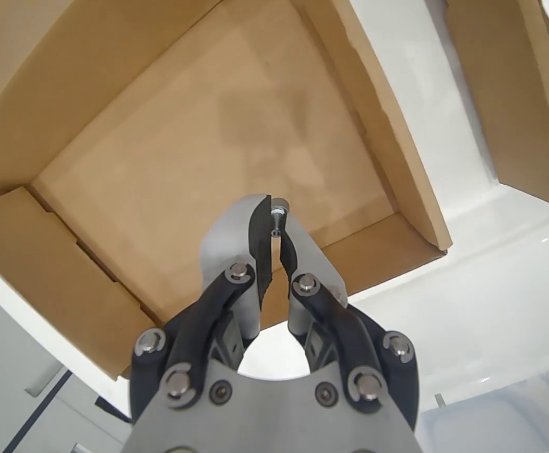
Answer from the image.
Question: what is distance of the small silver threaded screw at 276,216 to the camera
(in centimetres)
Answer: 12.9 centimetres.

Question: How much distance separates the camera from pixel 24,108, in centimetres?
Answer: 15.7 centimetres.

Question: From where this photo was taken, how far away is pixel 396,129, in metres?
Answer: 0.125 metres.

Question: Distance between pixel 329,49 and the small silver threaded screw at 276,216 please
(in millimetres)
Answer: 118 millimetres.

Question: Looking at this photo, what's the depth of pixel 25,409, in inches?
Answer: 20.6 inches.

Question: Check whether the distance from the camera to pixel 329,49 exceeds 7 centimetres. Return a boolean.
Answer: True

